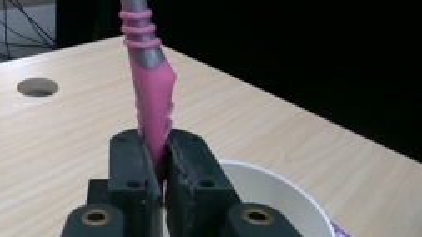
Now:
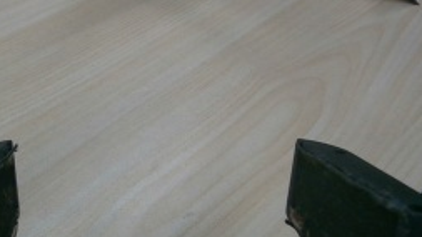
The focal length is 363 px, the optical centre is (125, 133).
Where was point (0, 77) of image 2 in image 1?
out of view
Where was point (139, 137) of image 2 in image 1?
out of view
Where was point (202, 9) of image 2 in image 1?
out of view
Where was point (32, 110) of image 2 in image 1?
out of view
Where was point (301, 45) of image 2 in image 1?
out of view
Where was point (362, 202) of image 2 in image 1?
on the gripper
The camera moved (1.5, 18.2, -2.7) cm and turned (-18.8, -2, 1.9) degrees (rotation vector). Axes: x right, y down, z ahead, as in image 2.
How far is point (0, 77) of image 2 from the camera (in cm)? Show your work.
Match in image 1: out of view, so can't triangulate
Depth ≈ 17.3 cm
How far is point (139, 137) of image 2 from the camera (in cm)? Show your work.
Match in image 1: out of view, so can't triangulate
Depth ≈ 15.8 cm
